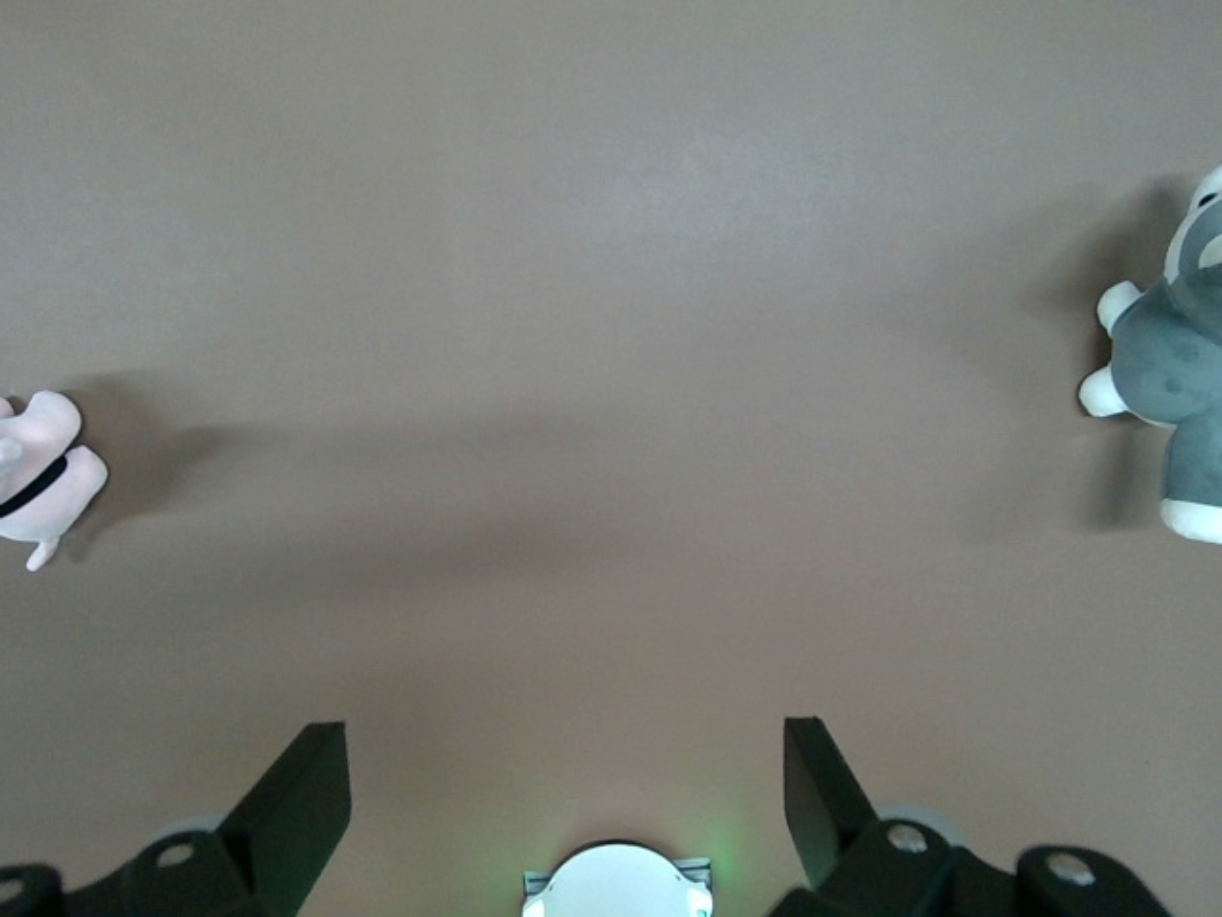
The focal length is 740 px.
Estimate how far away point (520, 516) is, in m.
0.647
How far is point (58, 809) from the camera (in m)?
0.707
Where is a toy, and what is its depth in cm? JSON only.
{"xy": [48, 478], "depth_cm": 57.4}
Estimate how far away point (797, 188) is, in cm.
58.8
